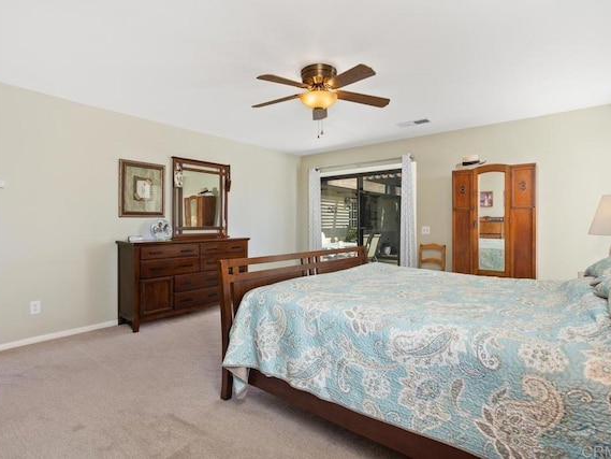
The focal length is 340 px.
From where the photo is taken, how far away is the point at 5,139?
9.69 feet

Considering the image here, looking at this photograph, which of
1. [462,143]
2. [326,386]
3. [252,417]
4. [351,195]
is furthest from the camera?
[351,195]

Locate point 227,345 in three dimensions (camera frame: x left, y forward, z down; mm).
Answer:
(504, 2183, 742)

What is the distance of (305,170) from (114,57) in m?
3.88

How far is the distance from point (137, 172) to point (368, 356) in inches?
136

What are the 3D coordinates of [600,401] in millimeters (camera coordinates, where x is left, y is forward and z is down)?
(-905, 1086, 527)

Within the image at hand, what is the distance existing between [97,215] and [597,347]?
4.03 m

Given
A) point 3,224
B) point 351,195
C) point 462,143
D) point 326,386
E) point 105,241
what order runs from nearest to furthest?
point 326,386 < point 3,224 < point 105,241 < point 462,143 < point 351,195

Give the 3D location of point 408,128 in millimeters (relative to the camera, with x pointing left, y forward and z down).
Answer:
(-1300, 4398, -1278)

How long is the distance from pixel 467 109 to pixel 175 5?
9.86 ft

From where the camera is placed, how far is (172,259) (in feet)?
12.4

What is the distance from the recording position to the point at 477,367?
129 cm

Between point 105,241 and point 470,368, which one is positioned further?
point 105,241

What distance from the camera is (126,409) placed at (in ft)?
6.70

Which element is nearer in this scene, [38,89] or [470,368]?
[470,368]

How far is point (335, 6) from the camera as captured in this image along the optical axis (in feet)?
6.44

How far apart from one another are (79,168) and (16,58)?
45.1 inches

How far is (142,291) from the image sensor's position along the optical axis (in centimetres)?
353

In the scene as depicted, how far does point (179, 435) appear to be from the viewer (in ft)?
5.89

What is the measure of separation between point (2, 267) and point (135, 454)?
7.84 feet

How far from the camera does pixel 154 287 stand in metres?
3.62

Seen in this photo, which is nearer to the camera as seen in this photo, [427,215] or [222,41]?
[222,41]

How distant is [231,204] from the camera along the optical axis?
497cm
